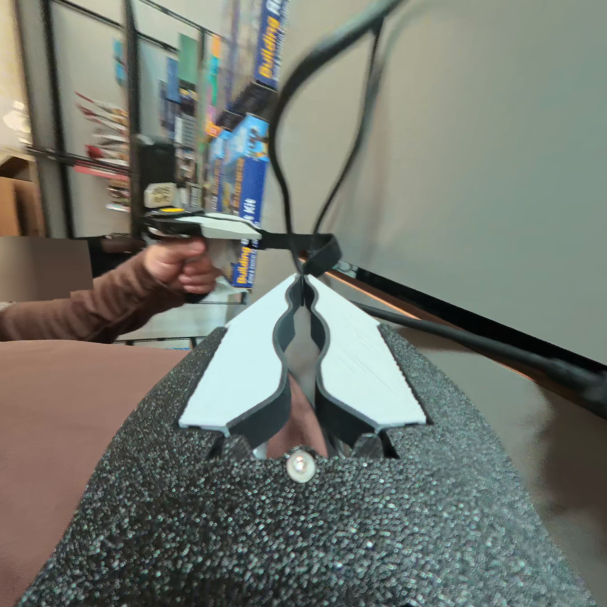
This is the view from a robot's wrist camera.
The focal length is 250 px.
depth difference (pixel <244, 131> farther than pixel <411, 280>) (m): 0.29
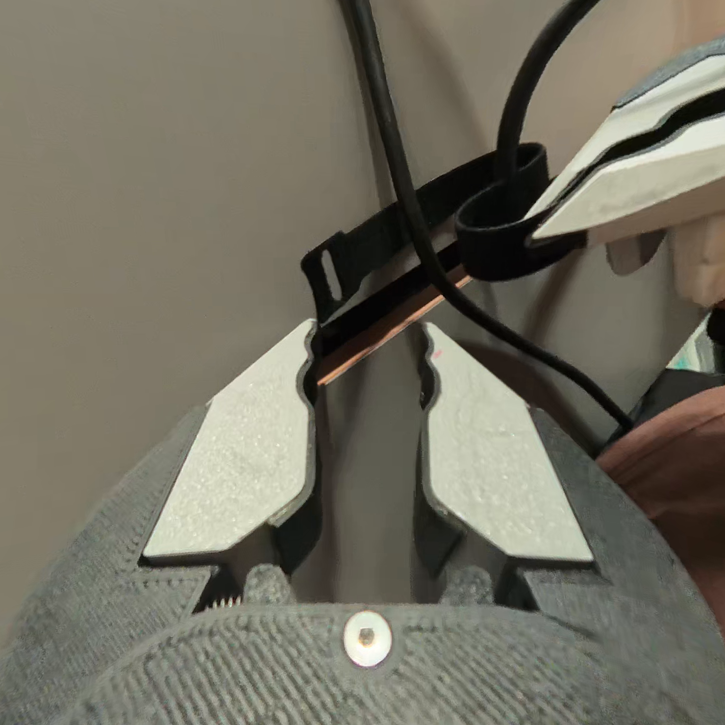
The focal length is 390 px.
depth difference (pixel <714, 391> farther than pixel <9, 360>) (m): 0.15
